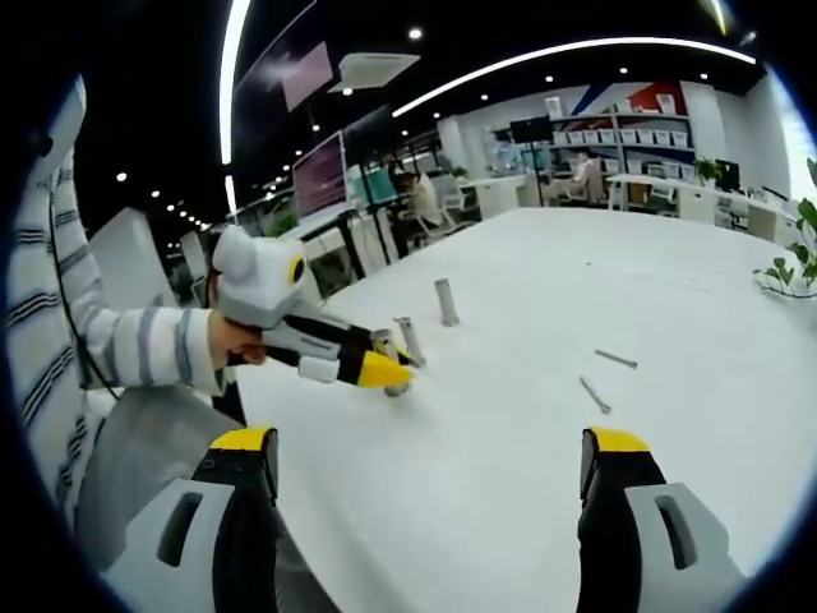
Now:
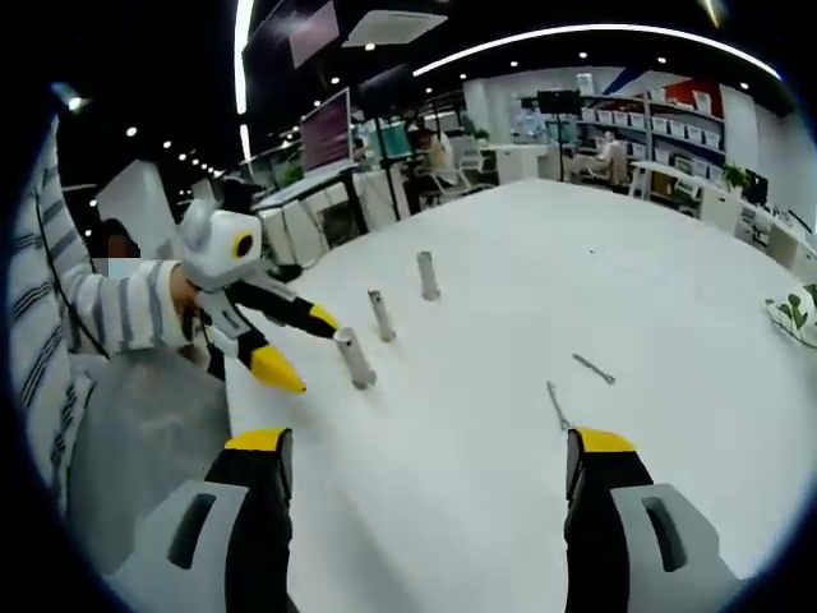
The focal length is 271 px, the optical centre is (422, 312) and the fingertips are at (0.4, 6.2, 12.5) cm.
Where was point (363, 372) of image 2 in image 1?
[399, 393]
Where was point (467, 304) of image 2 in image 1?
[488, 323]
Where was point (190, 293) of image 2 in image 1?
[234, 333]
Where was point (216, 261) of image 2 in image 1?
[271, 291]
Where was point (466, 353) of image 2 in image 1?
[497, 364]
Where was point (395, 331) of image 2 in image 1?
[423, 356]
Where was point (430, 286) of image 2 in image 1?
[450, 313]
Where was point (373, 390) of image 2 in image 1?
[409, 408]
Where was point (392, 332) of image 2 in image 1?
[421, 358]
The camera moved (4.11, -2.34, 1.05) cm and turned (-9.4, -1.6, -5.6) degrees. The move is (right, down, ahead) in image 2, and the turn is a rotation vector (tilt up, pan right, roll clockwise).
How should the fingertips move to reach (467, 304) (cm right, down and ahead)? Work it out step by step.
Match in image 1: (488, 323)
Lens distortion: small
Corrected for the turn = (488, 323) rotated by (9.4, 1.6, 5.6) degrees = (497, 285)
Disparity in x = 497 - 467 = 30 px
Pixels from centre = 497 - 422 = 75 px
Depth = (focal length * move right - pixels from centre * move ahead) / disparity = (271 * 4.11 - 75 * 1.05) / 30 = (1113.81 - 78.75) / 30 = 1035.06 / 30 = 34.5 cm
Right of the camera = (x - centre x) * depth / focal length = (467 - 422) * 34.5 / 271 = 5.7 cm
Down from the camera = (y - centre y) * depth / focal length = (304 - 312) * 34.5 / 271 = -1.0 cm
From the fingertips = (right, down, depth) - fingertips = (5.7, -1.0, 34.5) - (0.4, 6.2, 12.5) = (5.3, -7.2, 22.0) cm
Between the fingers? no
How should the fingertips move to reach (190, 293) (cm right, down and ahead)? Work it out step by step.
Match in image 1: (234, 333)
Lens distortion: too large to triangulate
Estimated depth ~ 19.4 cm
Right of the camera ~ -22.9 cm
Down from the camera ~ -1.9 cm
From the fingertips = (right, down, depth) - fingertips = (-22.9, -1.9, 19.4) - (0.4, 6.2, 12.5) = (-23.3, -8.1, 6.9) cm
Between the fingers? no
